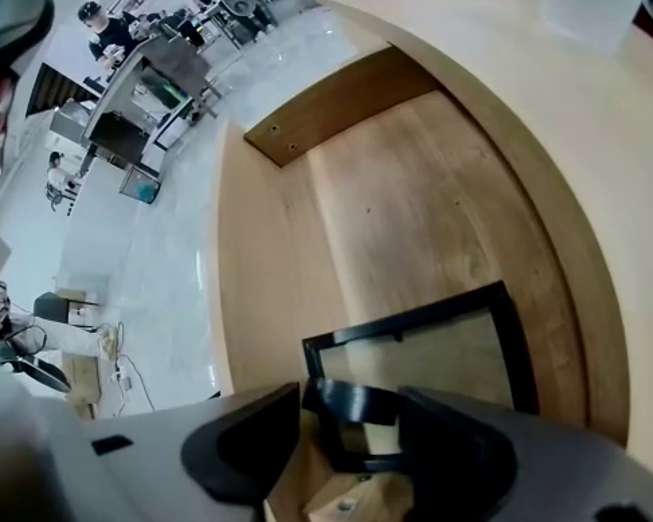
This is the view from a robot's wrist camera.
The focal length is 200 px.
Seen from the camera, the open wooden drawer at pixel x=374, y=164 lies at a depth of 17.4 centimetres.
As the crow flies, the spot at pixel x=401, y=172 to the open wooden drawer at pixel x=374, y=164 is 2.7 centimetres.
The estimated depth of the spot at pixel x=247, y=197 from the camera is 16.9 centimetres.
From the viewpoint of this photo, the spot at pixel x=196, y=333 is 72.5 centimetres away.
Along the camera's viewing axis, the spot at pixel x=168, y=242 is 102.1 centimetres out.
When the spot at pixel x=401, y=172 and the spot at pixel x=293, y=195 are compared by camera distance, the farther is the spot at pixel x=293, y=195.
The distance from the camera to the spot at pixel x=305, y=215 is 19.7 centimetres.
